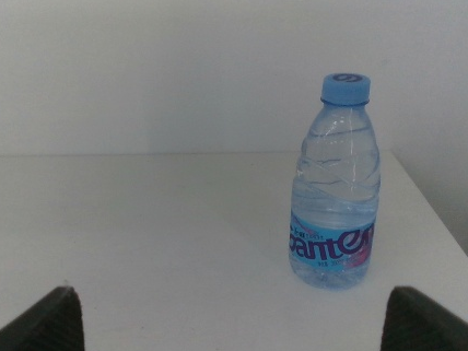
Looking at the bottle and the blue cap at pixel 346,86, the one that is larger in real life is the bottle.
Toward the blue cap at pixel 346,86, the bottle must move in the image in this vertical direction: up.
